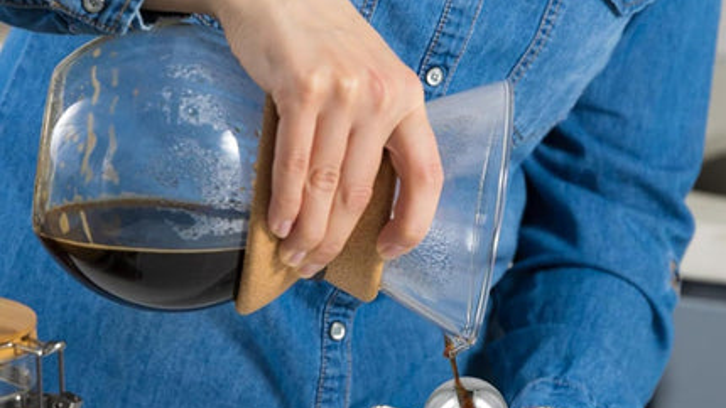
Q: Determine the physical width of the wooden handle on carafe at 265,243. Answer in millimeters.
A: 59 mm
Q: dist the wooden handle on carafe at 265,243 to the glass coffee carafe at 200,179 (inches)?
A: 1.8 in
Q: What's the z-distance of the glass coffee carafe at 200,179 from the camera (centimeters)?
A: 106.1 cm
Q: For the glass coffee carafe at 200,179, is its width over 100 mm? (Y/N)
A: Y
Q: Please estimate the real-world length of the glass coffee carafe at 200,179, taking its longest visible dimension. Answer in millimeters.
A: 209 mm
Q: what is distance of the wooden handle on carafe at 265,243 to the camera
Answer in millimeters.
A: 1045 mm
